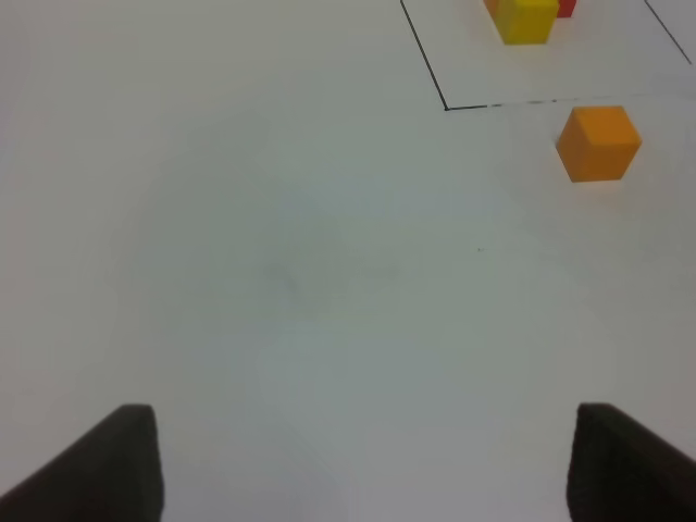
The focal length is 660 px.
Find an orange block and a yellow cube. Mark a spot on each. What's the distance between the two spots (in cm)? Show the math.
Orange block: at (600, 141), depth ≈ 46.5 cm
Yellow cube: at (523, 21), depth ≈ 57.2 cm
Difference across the image ≈ 12.5 cm
Depth difference = 57.2 − 46.5 = 10.7 cm
Distance = √(difference across the image² + depth difference²) = √(12.5² + 10.7²) = 16.5 cm
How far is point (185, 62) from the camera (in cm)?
55.0
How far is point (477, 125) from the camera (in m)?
0.524
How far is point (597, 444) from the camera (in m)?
0.111
